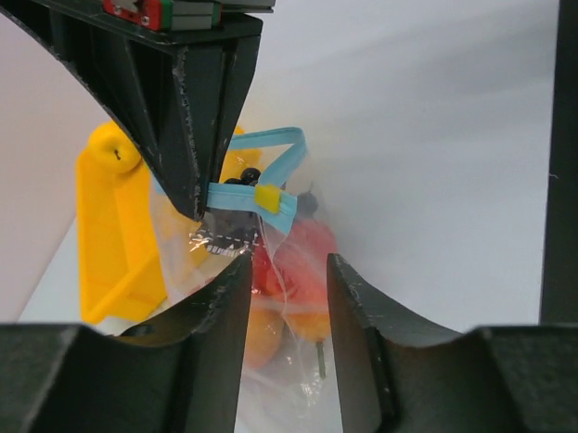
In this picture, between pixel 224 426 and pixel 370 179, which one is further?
pixel 370 179

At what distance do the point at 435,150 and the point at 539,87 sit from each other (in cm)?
8.5

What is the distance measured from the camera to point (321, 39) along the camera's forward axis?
1.538 feet

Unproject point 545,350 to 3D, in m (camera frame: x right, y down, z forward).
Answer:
(0.023, 0.012, 0.033)

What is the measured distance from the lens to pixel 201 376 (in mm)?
69

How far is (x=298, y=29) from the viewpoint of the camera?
51.7 cm

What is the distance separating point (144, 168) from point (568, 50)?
53.5cm

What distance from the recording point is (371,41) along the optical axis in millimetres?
408

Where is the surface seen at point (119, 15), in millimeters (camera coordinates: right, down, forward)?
(-47, -56, 100)

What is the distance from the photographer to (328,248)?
300 mm

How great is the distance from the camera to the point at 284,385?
10.59 inches

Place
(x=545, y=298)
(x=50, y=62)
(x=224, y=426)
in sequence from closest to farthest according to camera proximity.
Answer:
1. (x=224, y=426)
2. (x=545, y=298)
3. (x=50, y=62)

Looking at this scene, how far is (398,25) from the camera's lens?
1.295ft

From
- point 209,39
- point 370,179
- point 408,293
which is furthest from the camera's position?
point 370,179

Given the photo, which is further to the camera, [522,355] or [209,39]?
[209,39]

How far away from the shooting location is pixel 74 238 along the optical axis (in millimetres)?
603

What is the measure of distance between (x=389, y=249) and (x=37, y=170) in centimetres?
59.9

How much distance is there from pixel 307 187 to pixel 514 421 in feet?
1.08

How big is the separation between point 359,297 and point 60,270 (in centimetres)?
61.3

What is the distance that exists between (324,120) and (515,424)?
0.38m

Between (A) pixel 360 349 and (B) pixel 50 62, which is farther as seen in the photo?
(B) pixel 50 62

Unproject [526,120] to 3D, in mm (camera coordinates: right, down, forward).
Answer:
(174, -70, 263)

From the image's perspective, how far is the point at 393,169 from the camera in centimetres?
30.9
